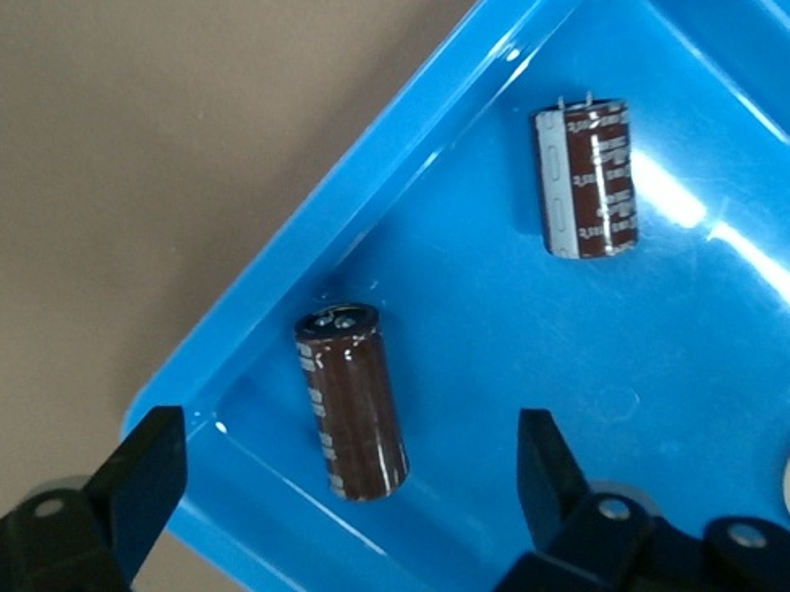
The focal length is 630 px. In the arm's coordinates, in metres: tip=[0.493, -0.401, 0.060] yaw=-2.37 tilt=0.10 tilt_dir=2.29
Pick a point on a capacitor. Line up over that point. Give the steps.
Capacitor: at (340, 342)
Spot straight below the gripper: (358, 380)
Gap right in the picture ≈ -0.005 m
Gap up in the picture ≈ 0.013 m
Picture right, in the arm's axes = (cos(yaw), sin(yaw)) = (cos(-2.37), sin(-2.37)) = (-0.717, -0.697)
Picture up, in the arm's axes = (-sin(yaw), cos(yaw)) = (0.697, -0.717)
Move = gap right · picture right + gap up · picture up = -0.005 · (-0.717, -0.697) + 0.013 · (0.697, -0.717) = (0.013, -0.006) m
Target = tip + move = (0.493, -0.401) + (0.013, -0.006) = (0.506, -0.407) m
Distance to move = √(0.013² + (-0.006)²) = 0.014 m
Lined up before the move (within 0.02 m)? 0.014 < 0.02, so yes
